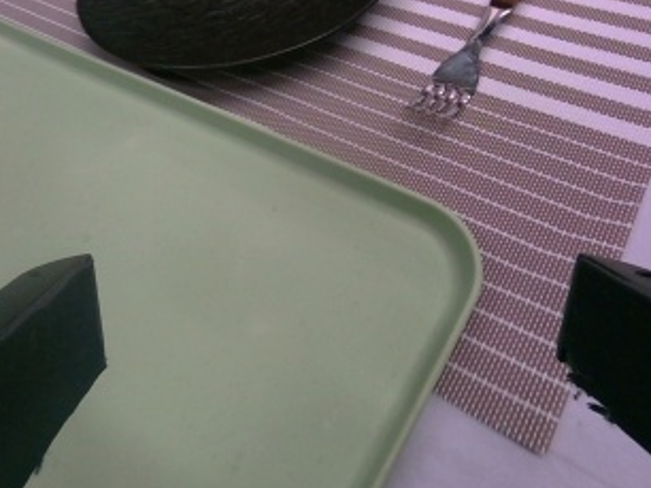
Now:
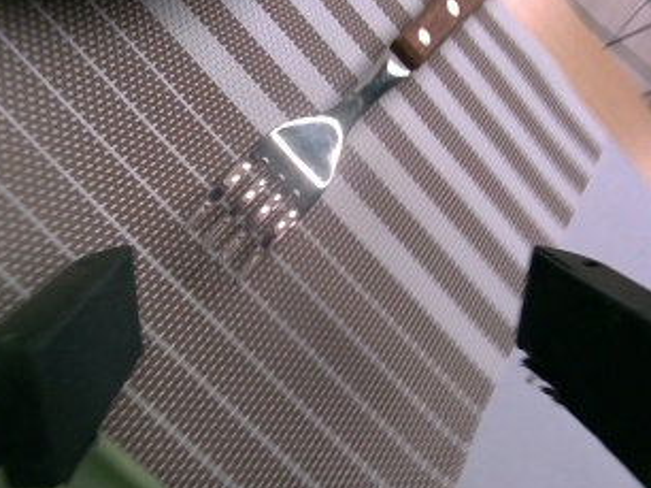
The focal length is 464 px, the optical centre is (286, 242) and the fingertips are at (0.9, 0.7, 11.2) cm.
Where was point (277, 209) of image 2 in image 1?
[451, 102]
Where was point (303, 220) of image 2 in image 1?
[469, 103]
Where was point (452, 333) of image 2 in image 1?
[605, 130]
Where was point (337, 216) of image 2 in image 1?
[491, 95]
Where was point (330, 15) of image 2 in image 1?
[449, 10]
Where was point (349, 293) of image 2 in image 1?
[514, 126]
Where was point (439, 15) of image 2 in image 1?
out of view
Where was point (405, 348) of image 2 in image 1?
[568, 144]
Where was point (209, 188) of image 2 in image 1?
[412, 105]
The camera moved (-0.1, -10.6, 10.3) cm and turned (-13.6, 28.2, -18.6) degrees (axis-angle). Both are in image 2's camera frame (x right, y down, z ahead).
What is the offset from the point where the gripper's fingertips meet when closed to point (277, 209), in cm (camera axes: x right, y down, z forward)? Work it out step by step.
Match in image 1: (451, 102)
Lens distortion: small
Corrected for the turn = (451, 102) rotated by (13.6, -28.2, 18.6) degrees = (278, 12)
Shift in y = 12 - 209 = -197 px
Pixels from centre = 12 - 242 = -230 px
Depth = (focal length * move down - pixels from centre * move ahead) / shift = (464 * (-10.6) - (-230) * 10.3) / (-197) = (-4918.4 - (-2369)) / (-197) = -2549.4 / (-197) = 12.9 cm
Right of the camera = (x - centre x) * depth / focal length = (277 - 286) * 12.9 / 464 = -0.3 cm
Down from the camera = (y - centre y) * depth / focal length = (209 - 242) * 12.9 / 464 = -0.9 cm
Offset = (right, down, depth) - fingertips = (-0.3, -0.9, 12.9) - (0.9, 0.7, 11.2) = (-1.2, -1.6, 1.7) cm
Between the fingers? no
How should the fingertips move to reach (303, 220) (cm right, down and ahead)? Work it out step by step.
Match in image 1: (469, 103)
Lens distortion: small
Corrected for the turn = (469, 103) rotated by (13.6, -28.2, 18.6) degrees = (292, 22)
Shift in y = 22 - 220 = -198 px
Pixels from centre = 22 - 242 = -220 px
Depth = (focal length * move down - pixels from centre * move ahead) / shift = (464 * (-10.6) - (-220) * 10.3) / (-198) = (-4918.4 - (-2266)) / (-198) = -2652.4 / (-198) = 13.4 cm
Right of the camera = (x - centre x) * depth / focal length = (303 - 286) * 13.4 / 464 = 0.5 cm
Down from the camera = (y - centre y) * depth / focal length = (220 - 242) * 13.4 / 464 = -0.6 cm
Offset = (right, down, depth) - fingertips = (0.5, -0.6, 13.4) - (0.9, 0.7, 11.2) = (-0.4, -1.3, 2.2) cm
Between the fingers? no
